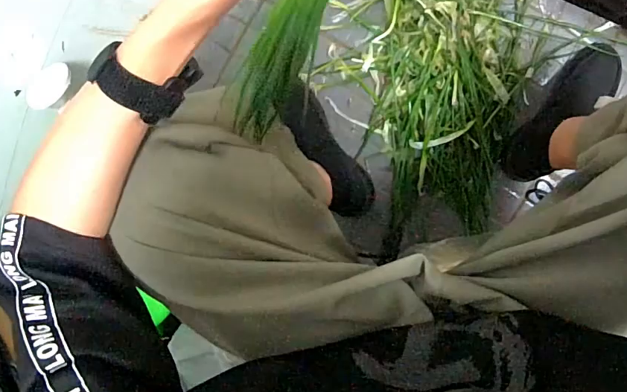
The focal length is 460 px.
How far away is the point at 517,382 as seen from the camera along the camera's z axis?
1.117 feet

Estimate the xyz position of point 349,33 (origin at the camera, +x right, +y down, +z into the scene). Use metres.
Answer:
(0.061, -0.283, 0.757)

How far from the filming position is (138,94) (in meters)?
0.258

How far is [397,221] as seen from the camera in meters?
0.805

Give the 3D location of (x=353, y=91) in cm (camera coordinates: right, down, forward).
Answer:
(7.1, -18.5, 78.9)

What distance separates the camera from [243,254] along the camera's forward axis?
0.393 meters

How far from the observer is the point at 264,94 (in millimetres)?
404

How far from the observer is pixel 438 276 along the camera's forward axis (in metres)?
0.433

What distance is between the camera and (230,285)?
0.388 metres

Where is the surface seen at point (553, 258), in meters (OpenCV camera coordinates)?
(0.208, 0.064, 0.361)

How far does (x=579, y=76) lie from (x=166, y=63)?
71.1 cm

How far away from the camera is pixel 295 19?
33.7cm

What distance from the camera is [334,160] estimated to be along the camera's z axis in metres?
0.807
